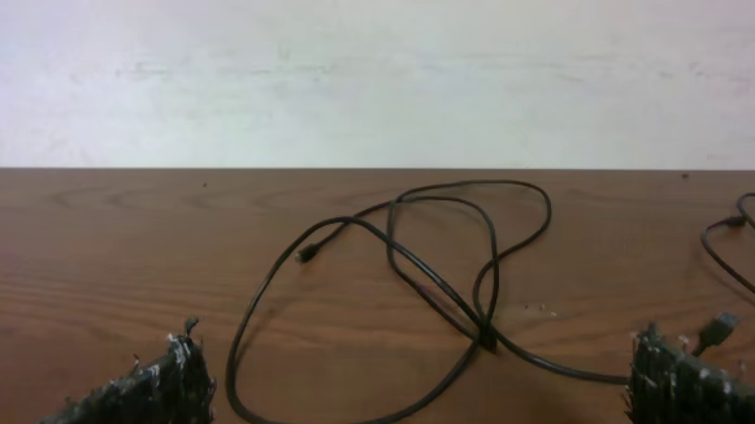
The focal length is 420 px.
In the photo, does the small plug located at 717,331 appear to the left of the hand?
No
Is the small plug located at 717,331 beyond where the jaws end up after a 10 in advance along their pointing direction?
No
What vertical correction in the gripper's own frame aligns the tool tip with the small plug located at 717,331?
4.8 in down
